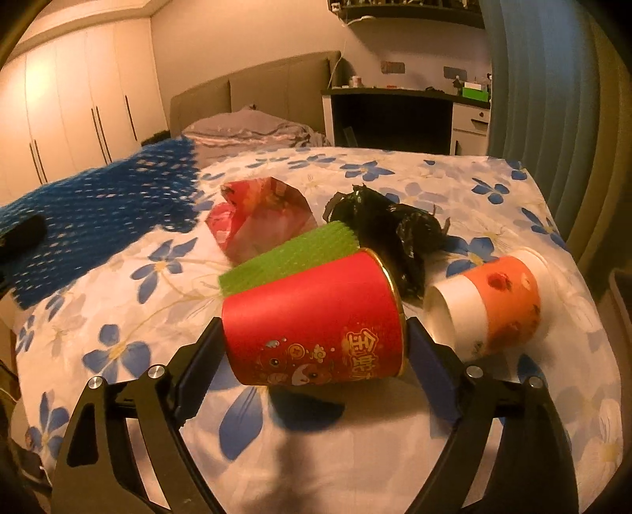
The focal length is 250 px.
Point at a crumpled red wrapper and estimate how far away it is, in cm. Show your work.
Location: (261, 214)
Endpoints: (211, 233), (300, 192)
Size in pixels = √((300 − 211)² + (233 − 192)²) = 98 px
True size ≈ 10.0 cm
Distance from the camera = focal length × true size ÷ size in pixels = 250 × 10.0 ÷ 98 = 25.5 cm
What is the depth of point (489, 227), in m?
0.258
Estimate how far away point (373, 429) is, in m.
0.115
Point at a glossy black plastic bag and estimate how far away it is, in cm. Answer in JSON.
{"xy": [391, 229], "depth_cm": 19.0}
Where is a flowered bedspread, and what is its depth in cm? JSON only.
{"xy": [454, 190], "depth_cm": 34.4}
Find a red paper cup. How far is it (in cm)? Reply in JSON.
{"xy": [316, 324], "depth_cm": 10.6}
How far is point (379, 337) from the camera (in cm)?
10.2
